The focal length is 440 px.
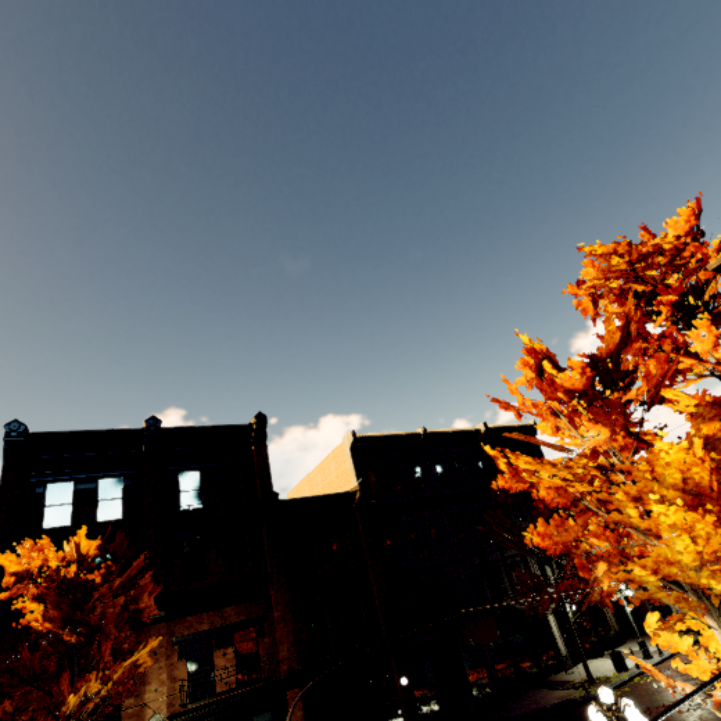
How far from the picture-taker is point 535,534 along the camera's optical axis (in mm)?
8756

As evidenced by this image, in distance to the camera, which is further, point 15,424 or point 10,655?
point 15,424

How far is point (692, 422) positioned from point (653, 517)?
5.70 ft

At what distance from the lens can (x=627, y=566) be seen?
8084 millimetres

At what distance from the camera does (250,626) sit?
1839 centimetres

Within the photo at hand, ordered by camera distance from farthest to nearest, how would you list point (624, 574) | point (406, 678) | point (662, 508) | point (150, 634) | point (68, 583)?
point (406, 678) > point (150, 634) > point (68, 583) > point (624, 574) > point (662, 508)

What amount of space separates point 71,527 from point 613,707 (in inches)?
742

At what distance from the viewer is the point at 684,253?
15.8 metres

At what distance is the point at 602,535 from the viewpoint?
8.24m

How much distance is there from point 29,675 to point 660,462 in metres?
16.8

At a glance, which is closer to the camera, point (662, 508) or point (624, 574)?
point (662, 508)

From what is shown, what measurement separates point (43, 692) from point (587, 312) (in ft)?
81.7

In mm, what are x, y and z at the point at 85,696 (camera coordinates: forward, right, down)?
(12530, -7757, 9524)

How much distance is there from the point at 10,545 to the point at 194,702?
8844 mm

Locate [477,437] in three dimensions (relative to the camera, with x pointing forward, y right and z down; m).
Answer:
(30.42, 8.12, 5.37)

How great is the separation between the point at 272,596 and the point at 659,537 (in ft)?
53.6

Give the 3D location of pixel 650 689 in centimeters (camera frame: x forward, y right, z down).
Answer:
(1836, 1226, 1391)

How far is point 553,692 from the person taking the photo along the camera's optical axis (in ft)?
68.6

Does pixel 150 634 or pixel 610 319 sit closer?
pixel 610 319

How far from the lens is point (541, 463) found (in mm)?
10212

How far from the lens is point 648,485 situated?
7.64 metres

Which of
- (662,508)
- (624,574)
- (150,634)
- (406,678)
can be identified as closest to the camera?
(662,508)

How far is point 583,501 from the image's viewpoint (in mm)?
9292
